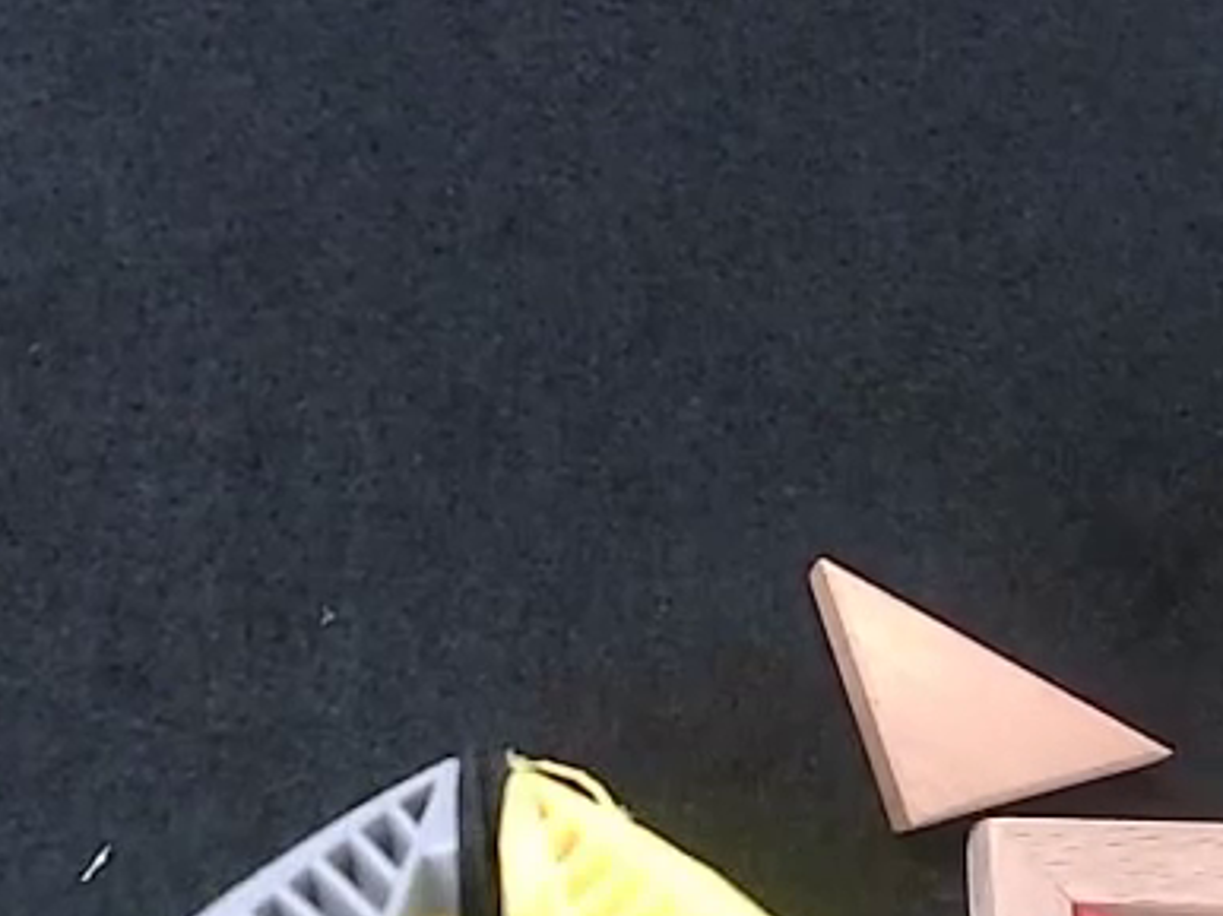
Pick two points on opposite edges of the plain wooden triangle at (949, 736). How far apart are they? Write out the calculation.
Actual size ≈ 2.5 cm
Opposite edges: (897, 831), (995, 653)
Apparent size = sqrt((995 - 897)^2 + (831 - 653)^2) = 203 px
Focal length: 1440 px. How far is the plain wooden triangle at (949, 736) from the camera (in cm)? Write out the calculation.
Depth = focal length * actual size / apparent size = 1440 * 2.5 / 203 = 17.7 cm
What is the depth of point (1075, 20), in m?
0.221
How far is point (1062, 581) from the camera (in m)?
0.188
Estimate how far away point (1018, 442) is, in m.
0.195
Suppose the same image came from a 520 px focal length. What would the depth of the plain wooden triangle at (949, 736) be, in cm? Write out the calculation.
Depth = focal length * actual size / apparent size = 520 * 2.5 / 203 = 6.4 cm
